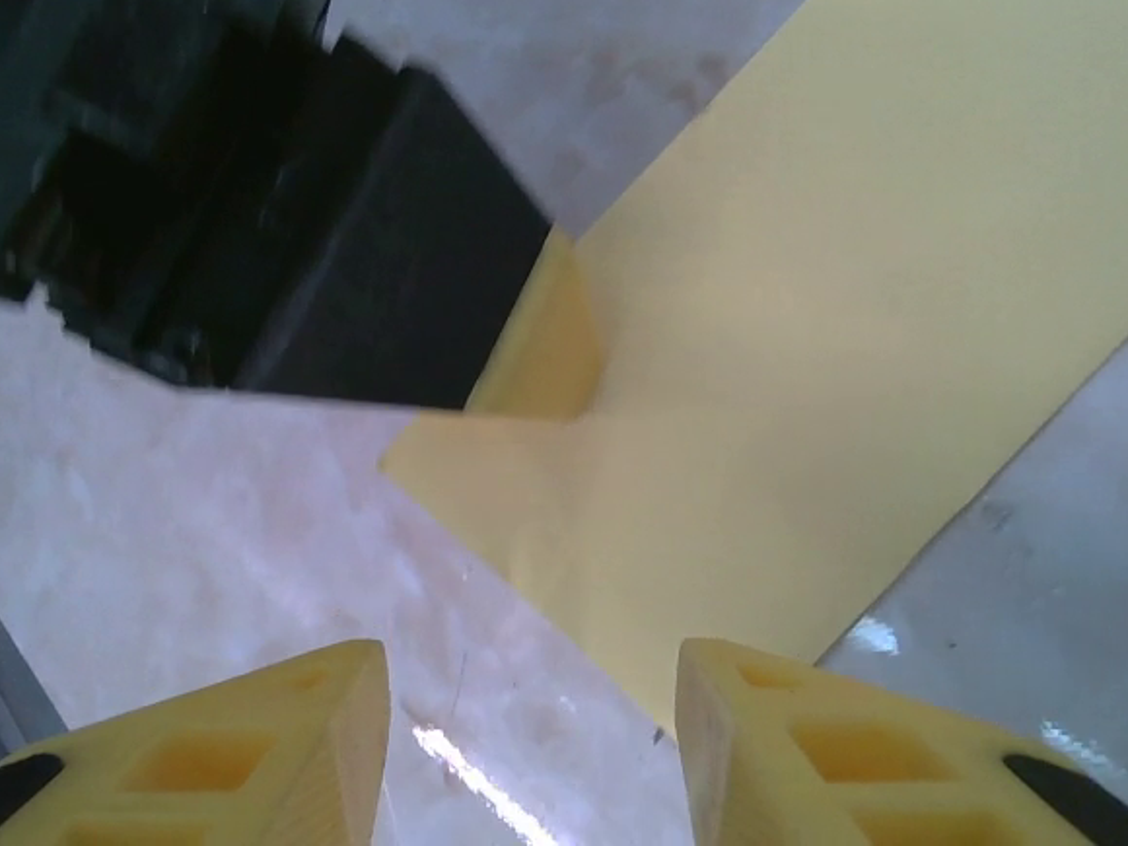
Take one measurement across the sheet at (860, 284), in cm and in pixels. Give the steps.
Real size: about 11.8 cm
Endpoints: (693, 123), (1026, 443)
Size in the image = sqrt((1026 - 693)^2 + (443 - 123)^2) = 462 px
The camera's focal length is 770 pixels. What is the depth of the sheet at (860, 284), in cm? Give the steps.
Depth = focal length * real size / size in the image = 770 * 11.8 / 462 = 19.7 cm
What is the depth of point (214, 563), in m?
0.241
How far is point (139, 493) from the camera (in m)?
0.267
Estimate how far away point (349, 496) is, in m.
0.227
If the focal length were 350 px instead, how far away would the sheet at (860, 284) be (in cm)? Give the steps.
Depth = focal length * real size / size in the image = 350 * 11.8 / 462 = 8.9 cm
